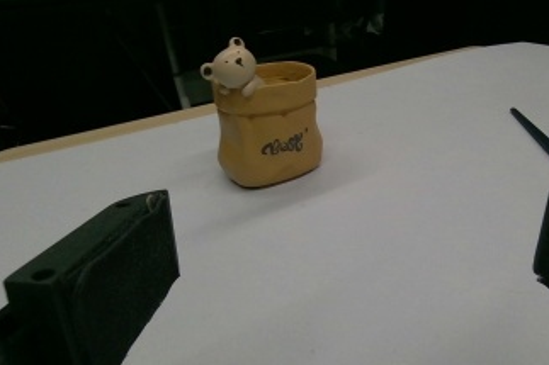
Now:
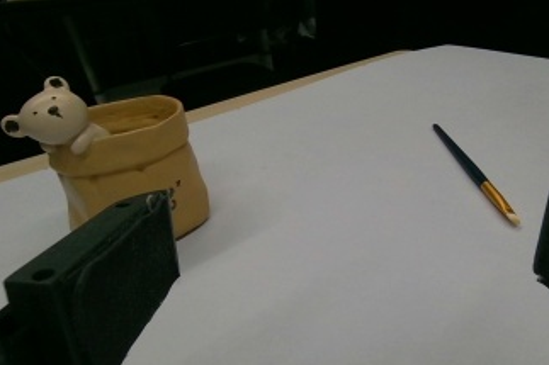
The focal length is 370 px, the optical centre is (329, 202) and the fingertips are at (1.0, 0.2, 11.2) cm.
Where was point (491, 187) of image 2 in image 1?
out of view
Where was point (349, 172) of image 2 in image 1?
[434, 141]
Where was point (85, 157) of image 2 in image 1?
[250, 99]
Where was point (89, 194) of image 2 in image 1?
[245, 130]
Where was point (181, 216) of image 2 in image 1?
[303, 158]
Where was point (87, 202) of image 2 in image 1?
[242, 137]
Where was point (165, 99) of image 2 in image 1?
[298, 64]
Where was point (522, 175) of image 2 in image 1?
out of view
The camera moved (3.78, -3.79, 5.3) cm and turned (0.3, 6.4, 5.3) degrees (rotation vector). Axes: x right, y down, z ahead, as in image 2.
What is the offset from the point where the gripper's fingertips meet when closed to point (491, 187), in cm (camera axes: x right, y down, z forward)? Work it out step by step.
Same point in image 1: out of view, so can't triangulate
Estimated depth ~ 25.0 cm
Right of the camera = (x - centre x) * depth / focal length = (491 - 329) * 25.0 / 370 = 10.9 cm
Down from the camera = (y - centre y) * depth / focal length = (187 - 202) * 25.0 / 370 = -1.0 cm
From the fingertips = (right, down, depth) - fingertips = (10.9, -1.0, 25.0) - (1.0, 0.2, 11.2) = (9.9, -1.2, 13.8) cm
Is that point where the fingertips would close? no
